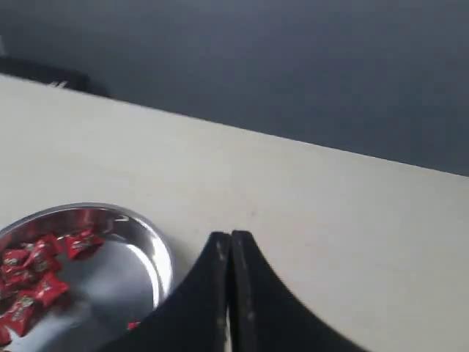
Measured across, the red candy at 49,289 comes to 2.5 centimetres.
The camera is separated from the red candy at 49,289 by 38.5 centimetres.
